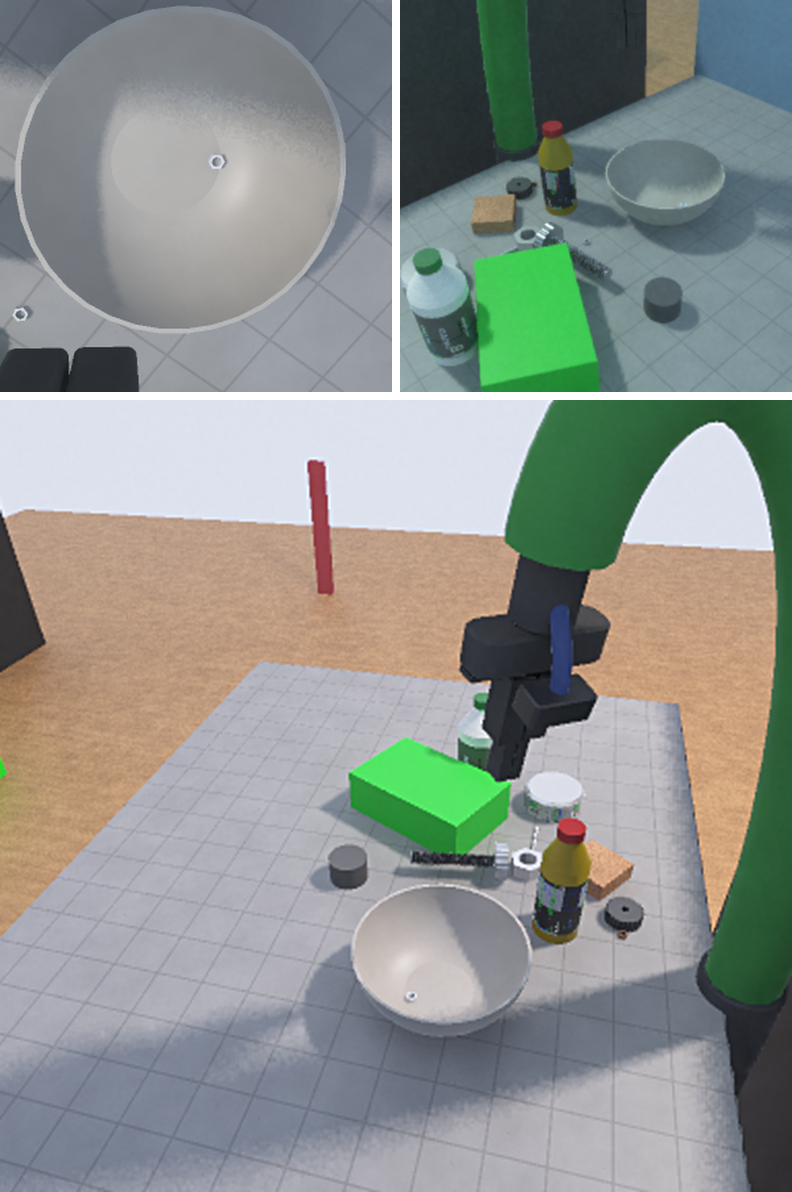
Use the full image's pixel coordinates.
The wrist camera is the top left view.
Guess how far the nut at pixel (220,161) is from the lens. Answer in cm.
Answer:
37.2
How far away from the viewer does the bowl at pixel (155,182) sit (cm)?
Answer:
37.1
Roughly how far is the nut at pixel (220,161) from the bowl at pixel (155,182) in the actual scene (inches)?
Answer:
1.9
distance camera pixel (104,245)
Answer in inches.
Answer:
14.0
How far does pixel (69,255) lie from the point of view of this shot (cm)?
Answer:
32.9
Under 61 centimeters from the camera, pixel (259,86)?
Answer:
Yes
